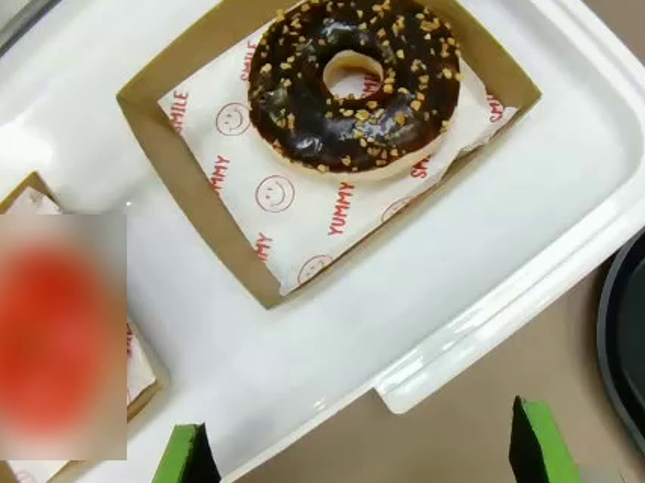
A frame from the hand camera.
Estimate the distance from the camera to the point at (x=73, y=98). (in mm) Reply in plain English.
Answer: The point at (x=73, y=98) appears at a camera distance of 287 millimetres.
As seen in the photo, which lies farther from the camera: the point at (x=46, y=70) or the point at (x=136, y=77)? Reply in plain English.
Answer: In this photo, of the point at (x=46, y=70) and the point at (x=136, y=77), the more distant one is the point at (x=46, y=70).
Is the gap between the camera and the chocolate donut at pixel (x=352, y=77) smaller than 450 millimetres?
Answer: Yes
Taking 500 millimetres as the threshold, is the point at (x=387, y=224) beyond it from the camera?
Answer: No
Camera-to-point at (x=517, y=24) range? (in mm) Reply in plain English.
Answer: The point at (x=517, y=24) appears at a camera distance of 234 millimetres.
